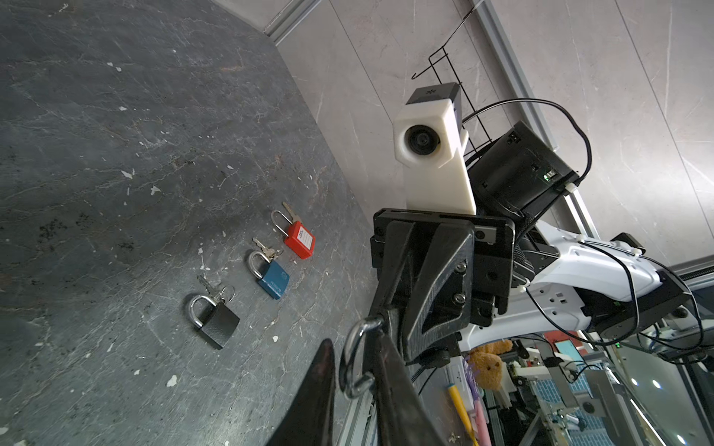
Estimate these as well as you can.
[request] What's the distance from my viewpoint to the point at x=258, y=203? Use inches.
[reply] It's roughly 14.8 in from the lens.
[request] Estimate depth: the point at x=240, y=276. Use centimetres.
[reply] Somewhere near 29.8 cm.
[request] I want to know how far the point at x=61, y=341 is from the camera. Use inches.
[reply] It's about 6.5 in away.
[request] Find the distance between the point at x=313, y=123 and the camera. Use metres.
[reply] Roughly 0.687 m from the viewpoint.
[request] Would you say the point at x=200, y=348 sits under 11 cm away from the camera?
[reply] No
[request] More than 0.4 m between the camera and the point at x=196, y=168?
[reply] No
